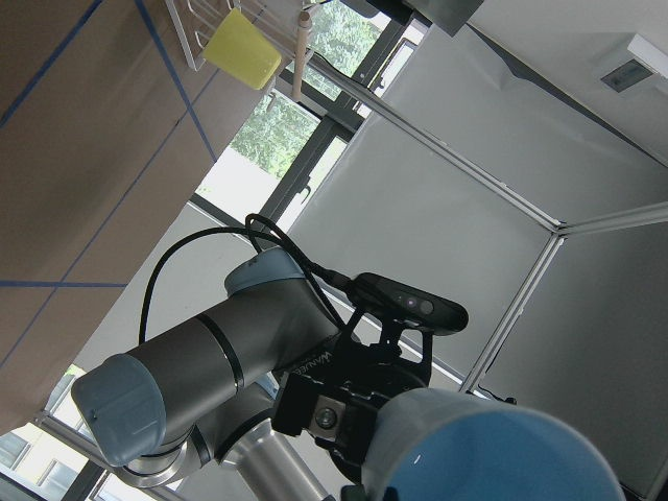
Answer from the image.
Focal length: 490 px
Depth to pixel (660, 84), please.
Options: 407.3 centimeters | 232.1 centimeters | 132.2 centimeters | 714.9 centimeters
232.1 centimeters
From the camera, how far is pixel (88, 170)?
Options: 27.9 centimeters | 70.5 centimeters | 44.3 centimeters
70.5 centimeters
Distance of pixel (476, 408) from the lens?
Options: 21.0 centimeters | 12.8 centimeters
21.0 centimeters
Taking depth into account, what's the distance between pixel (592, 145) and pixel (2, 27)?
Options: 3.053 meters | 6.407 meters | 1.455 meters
3.053 meters
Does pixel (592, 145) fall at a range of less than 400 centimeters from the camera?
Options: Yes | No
Yes
